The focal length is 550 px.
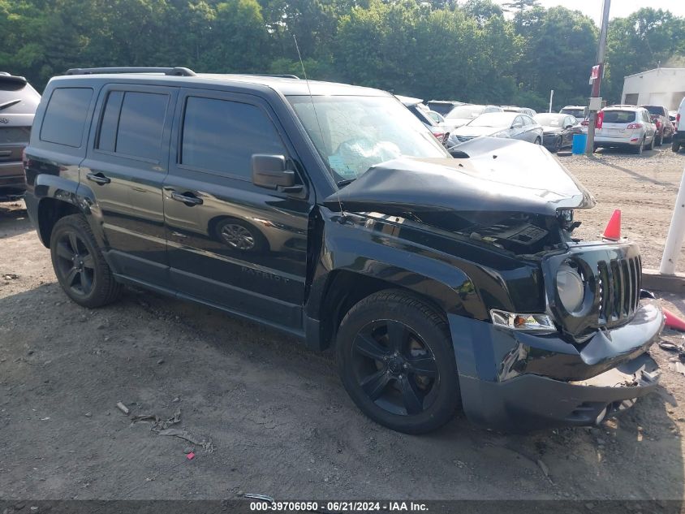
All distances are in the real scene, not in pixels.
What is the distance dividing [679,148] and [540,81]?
46635 mm

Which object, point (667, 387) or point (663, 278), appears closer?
point (667, 387)

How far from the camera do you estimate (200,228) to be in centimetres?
378

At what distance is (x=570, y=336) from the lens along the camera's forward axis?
2.70 metres

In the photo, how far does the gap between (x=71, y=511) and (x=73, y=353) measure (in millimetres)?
1794

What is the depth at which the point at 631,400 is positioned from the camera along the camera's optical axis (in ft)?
10.00

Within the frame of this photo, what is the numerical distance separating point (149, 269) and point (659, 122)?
23.1 meters

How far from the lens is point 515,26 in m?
71.2

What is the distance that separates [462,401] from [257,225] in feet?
5.37

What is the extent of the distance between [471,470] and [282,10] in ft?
157

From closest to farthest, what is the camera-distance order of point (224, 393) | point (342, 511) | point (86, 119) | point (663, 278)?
point (342, 511), point (224, 393), point (86, 119), point (663, 278)

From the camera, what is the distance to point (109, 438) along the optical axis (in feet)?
10.4

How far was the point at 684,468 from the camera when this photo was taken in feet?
9.61

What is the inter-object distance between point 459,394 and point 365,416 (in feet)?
2.23

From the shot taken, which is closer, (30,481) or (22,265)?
(30,481)

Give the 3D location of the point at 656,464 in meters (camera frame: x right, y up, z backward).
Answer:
(1.70, -1.12, -2.96)

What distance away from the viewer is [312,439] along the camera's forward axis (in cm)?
315

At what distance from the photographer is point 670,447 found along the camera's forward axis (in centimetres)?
310

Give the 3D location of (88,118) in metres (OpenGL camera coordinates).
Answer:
(-2.07, 1.13, -4.49)

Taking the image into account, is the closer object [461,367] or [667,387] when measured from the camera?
[461,367]

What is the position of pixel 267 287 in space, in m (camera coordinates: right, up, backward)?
(-0.49, -0.20, -3.58)

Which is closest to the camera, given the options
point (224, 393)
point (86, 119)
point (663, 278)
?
point (224, 393)

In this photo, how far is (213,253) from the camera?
3.78 m
